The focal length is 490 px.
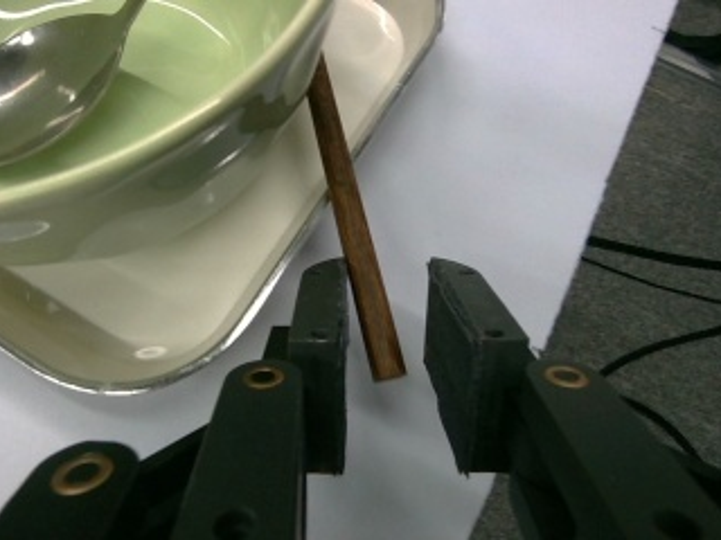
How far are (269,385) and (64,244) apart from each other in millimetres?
39

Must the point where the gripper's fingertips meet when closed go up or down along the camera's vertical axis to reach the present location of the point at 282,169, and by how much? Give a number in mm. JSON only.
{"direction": "up", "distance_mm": 36}

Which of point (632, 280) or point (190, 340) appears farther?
point (632, 280)

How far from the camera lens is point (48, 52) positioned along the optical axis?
111 millimetres

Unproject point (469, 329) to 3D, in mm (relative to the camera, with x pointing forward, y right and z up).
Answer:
(77, 17, -9)

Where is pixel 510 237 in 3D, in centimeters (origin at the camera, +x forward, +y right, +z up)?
(13.6, 4.1, 0.9)

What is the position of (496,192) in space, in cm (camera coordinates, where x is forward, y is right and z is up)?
(14.1, 3.9, 2.2)

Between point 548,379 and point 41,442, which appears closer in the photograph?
point 548,379

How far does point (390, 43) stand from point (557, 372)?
0.12 m

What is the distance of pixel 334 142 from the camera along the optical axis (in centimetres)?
10.2

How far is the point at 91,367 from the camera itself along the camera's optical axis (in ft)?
0.34

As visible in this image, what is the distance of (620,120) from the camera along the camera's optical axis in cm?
15.4

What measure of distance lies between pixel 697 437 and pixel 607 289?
254 mm

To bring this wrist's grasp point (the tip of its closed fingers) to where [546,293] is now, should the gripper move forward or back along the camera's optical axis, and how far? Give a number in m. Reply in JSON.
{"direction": "forward", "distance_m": 0.019}

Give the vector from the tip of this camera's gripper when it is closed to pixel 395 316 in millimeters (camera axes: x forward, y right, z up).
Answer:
(8, 3, -3)

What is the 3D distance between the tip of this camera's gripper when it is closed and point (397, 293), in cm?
1.5

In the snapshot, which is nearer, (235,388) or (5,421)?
(235,388)

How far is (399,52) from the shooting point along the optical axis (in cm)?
15.2

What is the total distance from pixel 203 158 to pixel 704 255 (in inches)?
39.24

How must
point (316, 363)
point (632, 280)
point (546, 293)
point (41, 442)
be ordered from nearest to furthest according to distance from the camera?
1. point (316, 363)
2. point (41, 442)
3. point (546, 293)
4. point (632, 280)

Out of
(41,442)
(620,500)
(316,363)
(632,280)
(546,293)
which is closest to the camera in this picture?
(620,500)

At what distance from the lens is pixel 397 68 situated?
15.0 cm

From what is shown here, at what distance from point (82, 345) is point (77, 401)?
0.044 ft

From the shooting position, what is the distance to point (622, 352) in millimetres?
784

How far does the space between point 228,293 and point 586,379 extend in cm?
8.3

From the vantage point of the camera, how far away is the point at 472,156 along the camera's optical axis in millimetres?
144

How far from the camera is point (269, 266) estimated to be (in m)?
0.12
